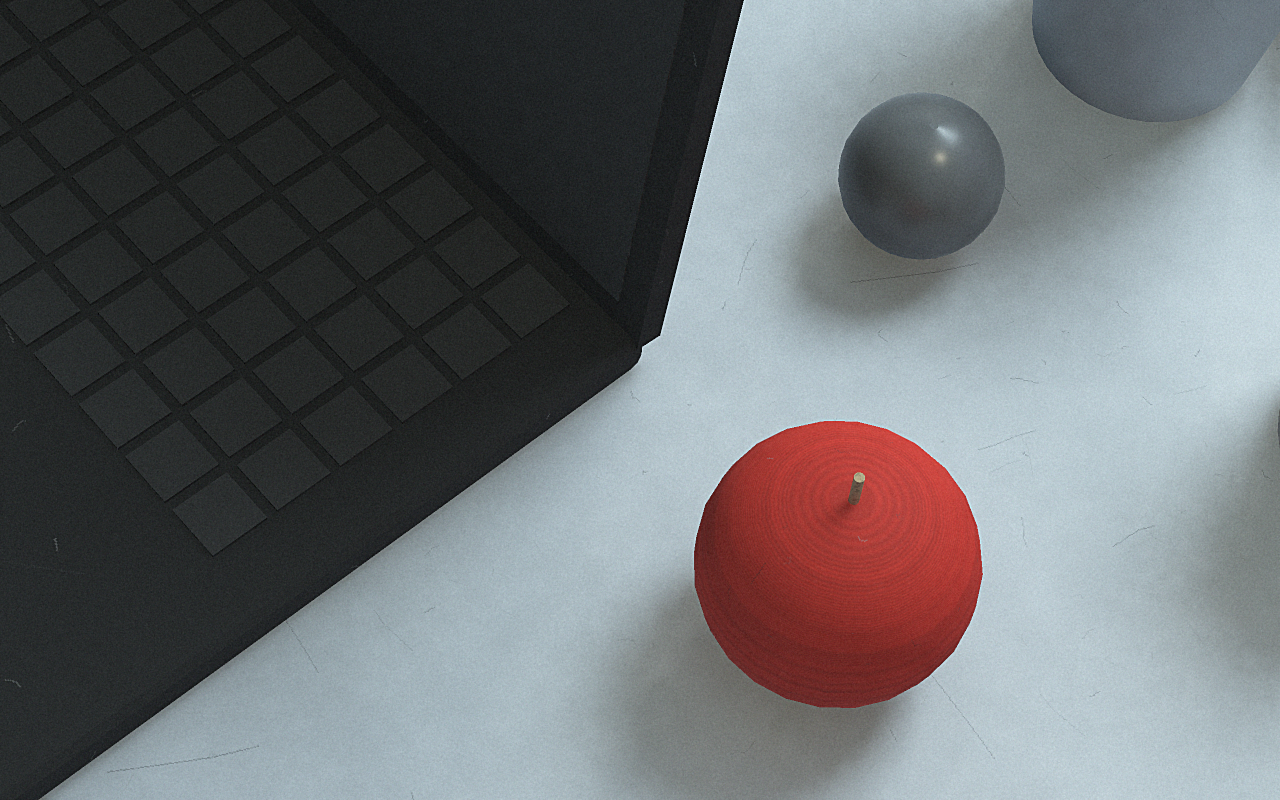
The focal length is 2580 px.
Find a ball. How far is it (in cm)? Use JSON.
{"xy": [921, 175], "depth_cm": 64.3}
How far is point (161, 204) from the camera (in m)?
0.658
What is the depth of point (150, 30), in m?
0.686
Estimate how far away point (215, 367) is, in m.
0.634
